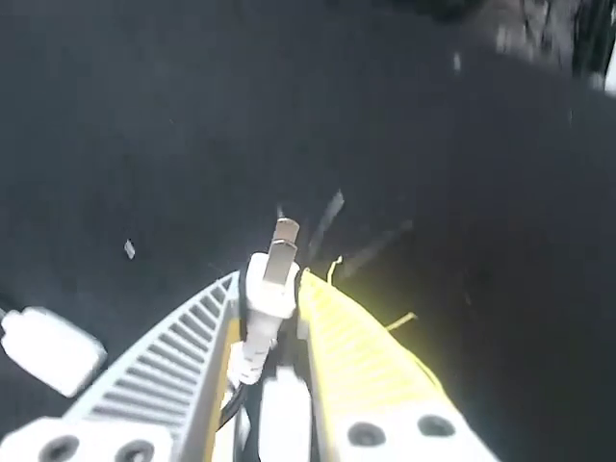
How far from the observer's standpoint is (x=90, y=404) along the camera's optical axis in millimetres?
79

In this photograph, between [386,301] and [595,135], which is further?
[595,135]

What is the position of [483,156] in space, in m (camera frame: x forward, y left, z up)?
(0.349, -0.148, 0.055)

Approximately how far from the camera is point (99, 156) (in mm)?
324

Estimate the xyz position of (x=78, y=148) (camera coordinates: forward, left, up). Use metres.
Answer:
(0.324, 0.161, 0.057)

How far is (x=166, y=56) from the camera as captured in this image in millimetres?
350

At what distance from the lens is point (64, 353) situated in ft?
0.972

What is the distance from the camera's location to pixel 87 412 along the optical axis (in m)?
0.077

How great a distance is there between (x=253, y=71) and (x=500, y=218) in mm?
225

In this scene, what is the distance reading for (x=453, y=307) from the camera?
318 millimetres

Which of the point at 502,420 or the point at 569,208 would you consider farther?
the point at 569,208

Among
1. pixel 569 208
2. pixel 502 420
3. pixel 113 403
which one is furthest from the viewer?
pixel 569 208

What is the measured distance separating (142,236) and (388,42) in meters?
0.253

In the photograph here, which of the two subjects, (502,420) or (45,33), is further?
(45,33)

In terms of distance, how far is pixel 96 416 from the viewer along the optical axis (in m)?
0.077

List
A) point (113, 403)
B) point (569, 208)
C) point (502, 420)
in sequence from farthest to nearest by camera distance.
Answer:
point (569, 208) > point (502, 420) > point (113, 403)

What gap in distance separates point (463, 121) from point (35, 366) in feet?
1.188

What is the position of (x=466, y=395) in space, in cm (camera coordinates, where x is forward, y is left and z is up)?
(30.6, -11.7, -11.8)

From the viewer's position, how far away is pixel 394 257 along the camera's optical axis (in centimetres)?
32.3

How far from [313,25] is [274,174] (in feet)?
0.451

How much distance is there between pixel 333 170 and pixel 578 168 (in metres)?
0.199

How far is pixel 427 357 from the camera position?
311 mm

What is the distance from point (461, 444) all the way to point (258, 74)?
32.6 centimetres
